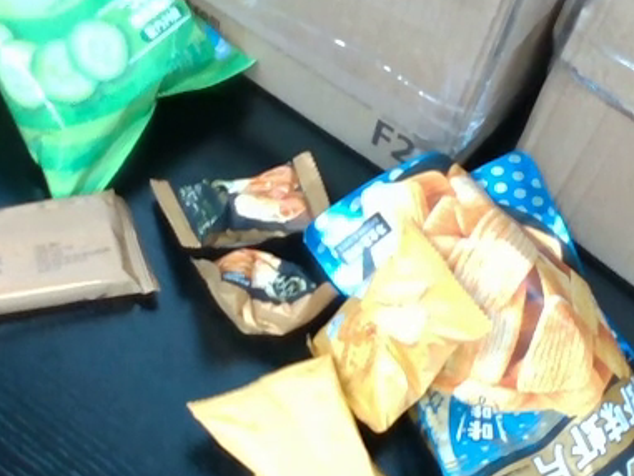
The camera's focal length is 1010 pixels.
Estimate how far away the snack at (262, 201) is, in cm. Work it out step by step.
Physical size ~ 8.4 cm
Opposite edges: (166, 219), (325, 190)
Apparent size = sqrt((325 - 166)**2 + (219 - 190)**2) = 162 px
Depth = focal length * physical size / apparent size = 1010 * 8.4 / 162 = 52.4 cm
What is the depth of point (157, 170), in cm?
53.9
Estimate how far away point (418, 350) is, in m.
0.45
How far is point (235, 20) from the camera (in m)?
0.54
